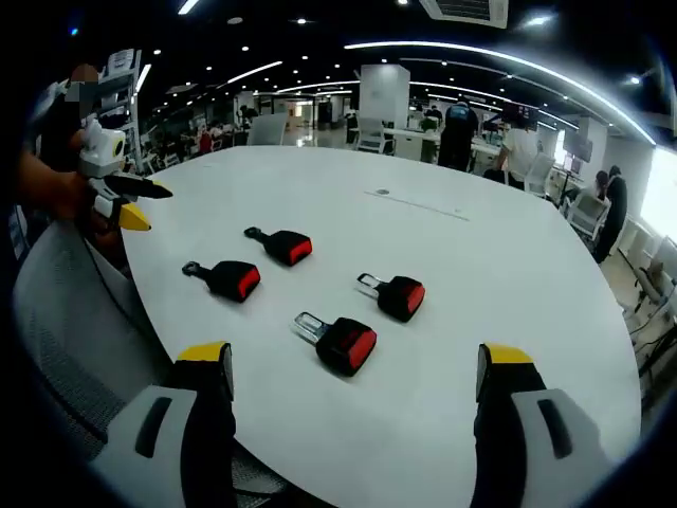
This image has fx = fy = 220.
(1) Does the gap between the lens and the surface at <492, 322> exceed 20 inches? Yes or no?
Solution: No.
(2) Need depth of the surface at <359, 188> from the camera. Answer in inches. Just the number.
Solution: 26.9
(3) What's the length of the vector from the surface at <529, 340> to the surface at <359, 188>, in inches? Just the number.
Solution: 23.8
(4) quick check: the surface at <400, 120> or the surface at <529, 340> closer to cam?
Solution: surface at <529, 340>
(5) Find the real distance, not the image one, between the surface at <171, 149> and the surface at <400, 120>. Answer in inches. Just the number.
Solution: 228.5
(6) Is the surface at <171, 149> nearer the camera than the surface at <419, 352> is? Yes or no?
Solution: No.
